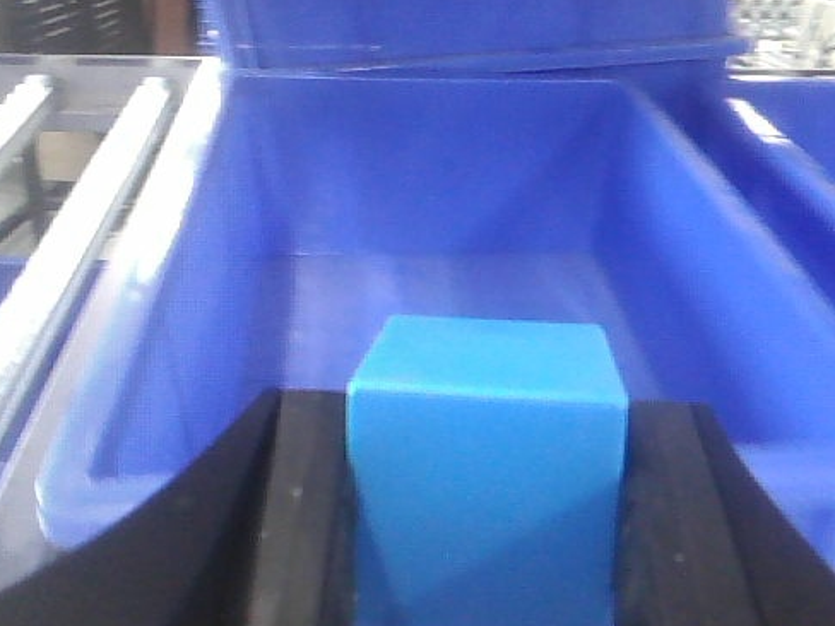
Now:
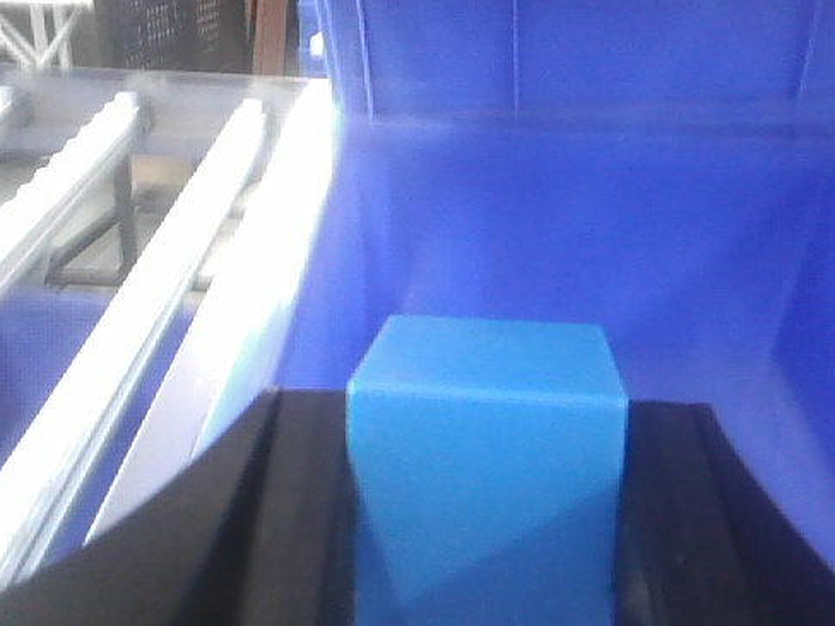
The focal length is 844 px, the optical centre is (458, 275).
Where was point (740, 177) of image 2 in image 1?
[550, 109]
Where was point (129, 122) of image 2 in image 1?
[41, 101]
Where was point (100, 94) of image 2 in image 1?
[11, 77]
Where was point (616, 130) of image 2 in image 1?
[453, 76]
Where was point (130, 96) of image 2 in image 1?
[40, 78]
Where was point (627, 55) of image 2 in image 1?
[456, 16]
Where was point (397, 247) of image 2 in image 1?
[284, 178]
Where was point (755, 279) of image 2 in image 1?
[571, 191]
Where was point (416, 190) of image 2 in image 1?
[296, 130]
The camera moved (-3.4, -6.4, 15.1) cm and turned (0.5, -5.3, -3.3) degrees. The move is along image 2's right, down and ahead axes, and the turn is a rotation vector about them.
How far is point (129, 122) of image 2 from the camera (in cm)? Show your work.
Same point in image 1: (41, 101)
Lens distortion: small
With the camera's turn undone = (41, 101) rotated by (-0.5, 5.3, 3.3) degrees = (145, 95)
Parallax in y = 95 − 122 = -27 px
Pixels from centre = 95 − 275 = -180 px
Depth = (focal length × move down − pixels from centre × move ahead) / parallax = (844 × (-6.4) − (-180) × 15.1) / (-27) = (-5401.6 − (-2718)) / (-27) = -2683.6 / (-27) = 99.4 cm
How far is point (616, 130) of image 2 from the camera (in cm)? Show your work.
Same point in image 1: (453, 76)
Lens distortion: small
With the camera's turn undone = (453, 76) rotated by (-0.5, 5.3, 3.3) degrees = (542, 85)
Parallax in x = 542 − 616 = -74 px
Pixels from centre = 542 − 458 = 84 px
Depth = (focal length × move right − pixels from centre × move ahead) / parallax = (844 × (-3.4) − 84 × 15.1) / (-74) = (-2869.6 − 1268.4) / (-74) = -4138 / (-74) = 55.9 cm
